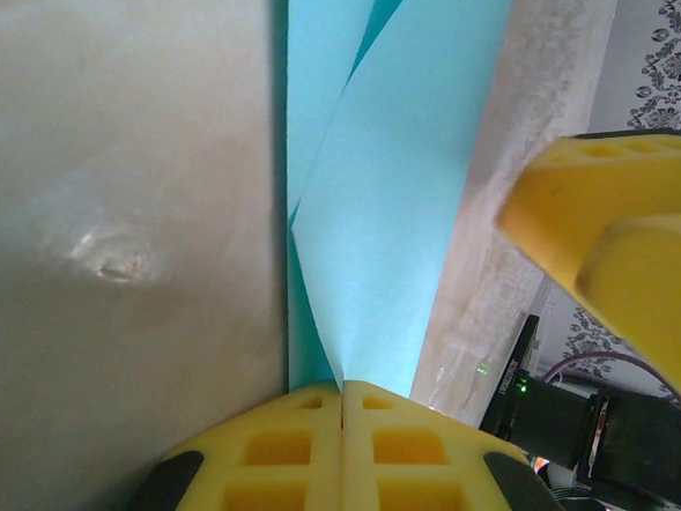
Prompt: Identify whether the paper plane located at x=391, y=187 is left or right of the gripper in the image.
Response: right

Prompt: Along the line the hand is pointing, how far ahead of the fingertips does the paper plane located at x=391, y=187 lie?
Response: 2.7 centimeters

